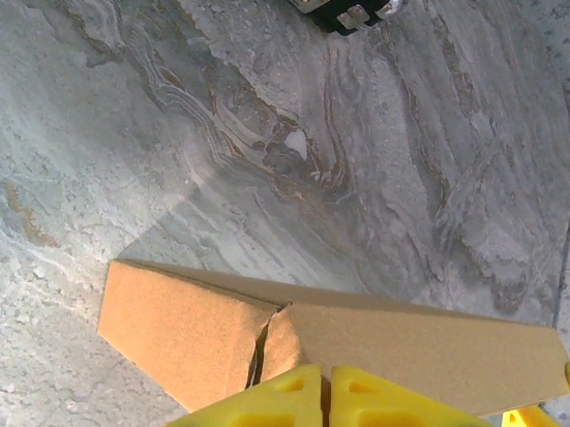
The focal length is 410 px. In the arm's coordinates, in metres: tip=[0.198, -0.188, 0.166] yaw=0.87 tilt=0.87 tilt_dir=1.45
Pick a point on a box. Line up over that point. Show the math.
Box: pixel (203, 331)
Going straight down, the gripper lands at: (236, 354)
Gap right in the image ≈ -0.001 m
Gap up in the image ≈ 0.004 m
Image right, in the arm's axes = (cos(yaw), sin(yaw)) = (cos(0.87), sin(0.87)) = (0.645, 0.764)
Image up, in the arm's axes = (-sin(yaw), cos(yaw)) = (-0.764, 0.645)
Move = gap right * image right + gap up * image up = -0.001 * (0.645, 0.764) + 0.004 * (-0.764, 0.645) = (-0.004, 0.002) m
New position = tip + move = (0.198, -0.188) + (-0.004, 0.002) = (0.194, -0.186) m
Distance to move = sqrt((-0.004)^2 + 0.002^2) = 0.004 m
Lined up before moving (within 0.02 m)? 0.004 < 0.02, so yes
